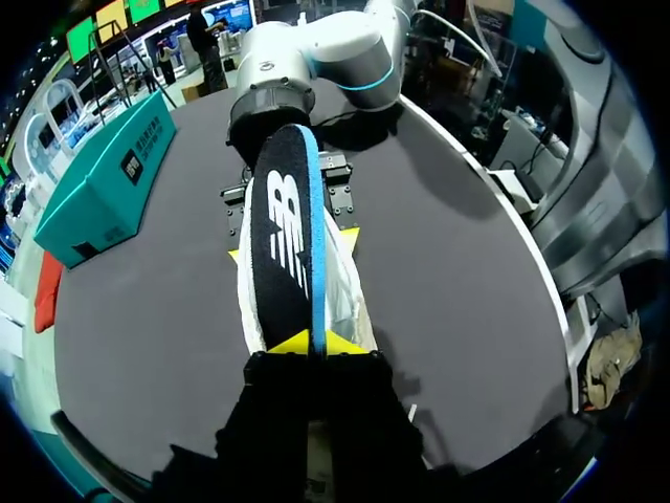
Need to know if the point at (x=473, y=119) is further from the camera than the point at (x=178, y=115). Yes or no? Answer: yes
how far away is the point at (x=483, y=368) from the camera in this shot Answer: 17 cm
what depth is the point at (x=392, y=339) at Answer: 20 cm
